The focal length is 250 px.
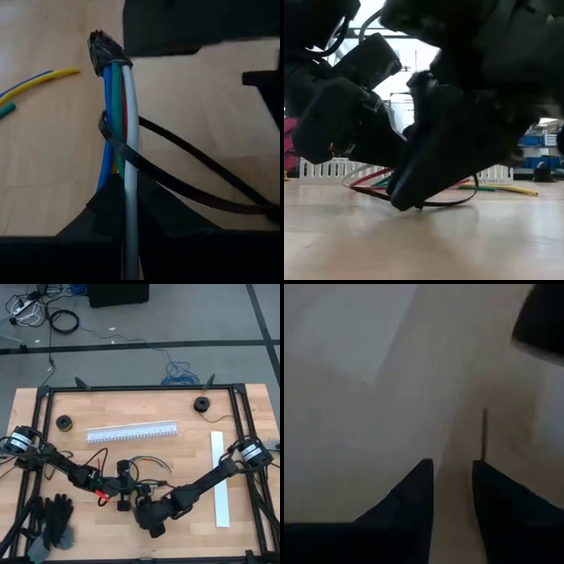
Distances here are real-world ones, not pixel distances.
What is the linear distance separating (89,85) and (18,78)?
68 mm

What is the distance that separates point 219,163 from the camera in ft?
0.490

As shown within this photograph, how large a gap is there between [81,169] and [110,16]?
0.185m

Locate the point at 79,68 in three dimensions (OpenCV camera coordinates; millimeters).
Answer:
(-52, -61, 211)

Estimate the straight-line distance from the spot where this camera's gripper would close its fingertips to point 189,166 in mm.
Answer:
52

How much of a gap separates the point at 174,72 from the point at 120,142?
120 millimetres

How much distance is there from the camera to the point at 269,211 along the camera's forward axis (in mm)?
131

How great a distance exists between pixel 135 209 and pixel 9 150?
11.5 centimetres

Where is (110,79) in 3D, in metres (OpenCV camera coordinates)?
(-0.013, -0.027, 0.113)

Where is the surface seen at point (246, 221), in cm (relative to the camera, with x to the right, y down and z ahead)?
(5.0, 3.9, 12.9)

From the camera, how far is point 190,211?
73mm

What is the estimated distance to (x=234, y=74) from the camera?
19.6 centimetres

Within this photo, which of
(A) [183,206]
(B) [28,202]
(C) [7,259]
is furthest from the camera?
(B) [28,202]

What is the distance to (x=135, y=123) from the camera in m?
0.101

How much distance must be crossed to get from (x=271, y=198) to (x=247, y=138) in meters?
0.038

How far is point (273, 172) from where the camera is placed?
5.69 inches

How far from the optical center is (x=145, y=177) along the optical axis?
0.097 meters

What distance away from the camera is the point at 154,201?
78 mm

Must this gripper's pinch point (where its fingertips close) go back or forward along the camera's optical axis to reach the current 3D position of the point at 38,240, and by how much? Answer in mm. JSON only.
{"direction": "back", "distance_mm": 76}

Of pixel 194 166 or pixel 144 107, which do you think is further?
pixel 144 107

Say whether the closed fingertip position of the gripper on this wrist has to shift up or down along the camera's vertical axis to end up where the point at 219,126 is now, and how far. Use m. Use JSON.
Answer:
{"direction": "up", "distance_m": 0.028}

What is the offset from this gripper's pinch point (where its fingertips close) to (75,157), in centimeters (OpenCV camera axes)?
(-3.4, -0.9, 4.5)

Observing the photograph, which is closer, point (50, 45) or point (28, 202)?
point (28, 202)

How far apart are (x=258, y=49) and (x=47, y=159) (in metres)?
0.182

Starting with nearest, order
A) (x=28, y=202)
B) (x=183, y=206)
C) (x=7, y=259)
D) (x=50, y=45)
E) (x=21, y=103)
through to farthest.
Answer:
(x=7, y=259), (x=183, y=206), (x=28, y=202), (x=21, y=103), (x=50, y=45)

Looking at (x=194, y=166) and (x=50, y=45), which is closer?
(x=194, y=166)

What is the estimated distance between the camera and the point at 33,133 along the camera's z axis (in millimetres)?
168
